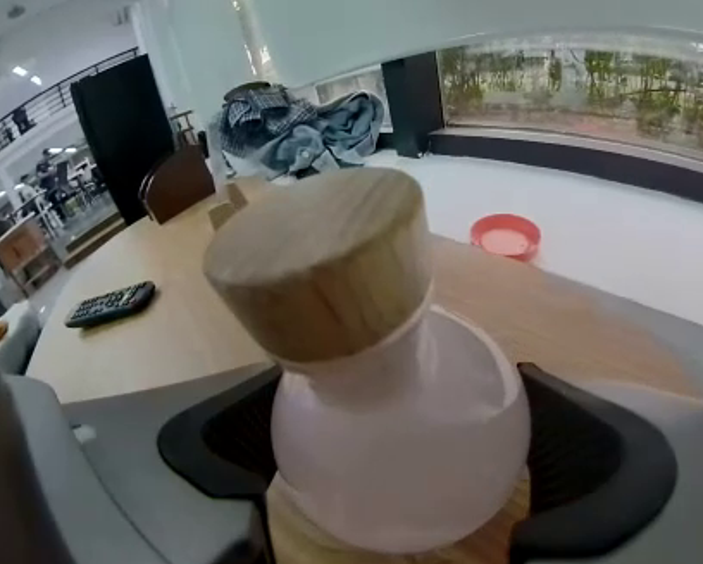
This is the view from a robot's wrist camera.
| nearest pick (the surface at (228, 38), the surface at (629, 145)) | The surface at (629, 145). |
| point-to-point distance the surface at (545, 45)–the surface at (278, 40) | 85.3 centimetres. |
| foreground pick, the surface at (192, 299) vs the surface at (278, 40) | The surface at (192, 299). |
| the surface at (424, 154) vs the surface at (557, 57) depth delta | 29.6 centimetres. |
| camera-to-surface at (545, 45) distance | 29.0 centimetres. |
